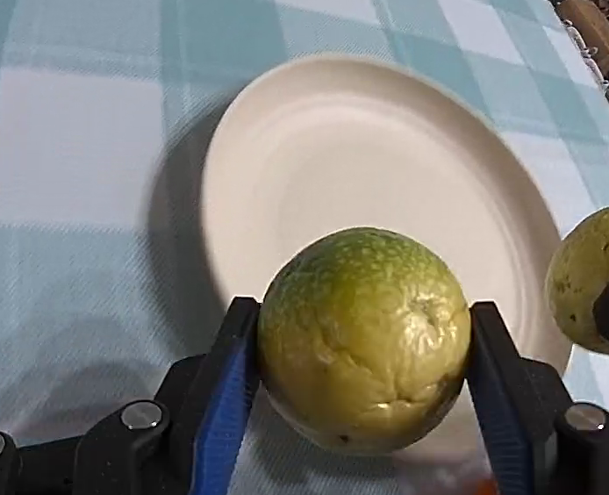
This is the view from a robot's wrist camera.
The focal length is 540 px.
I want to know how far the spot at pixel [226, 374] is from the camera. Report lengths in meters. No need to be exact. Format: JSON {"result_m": 0.09}
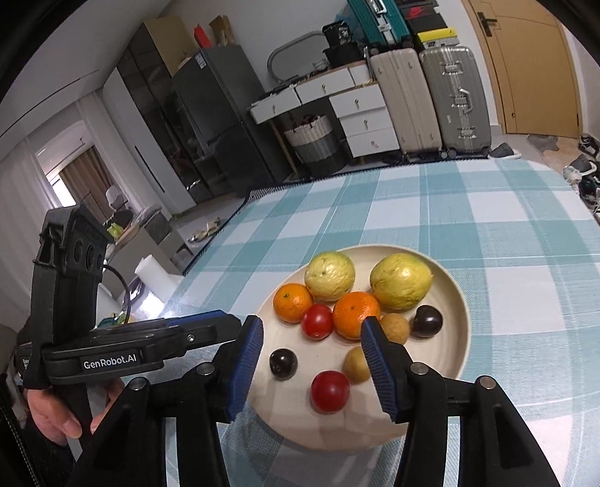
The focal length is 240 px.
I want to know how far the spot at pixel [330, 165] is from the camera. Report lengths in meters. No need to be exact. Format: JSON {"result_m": 1.73}
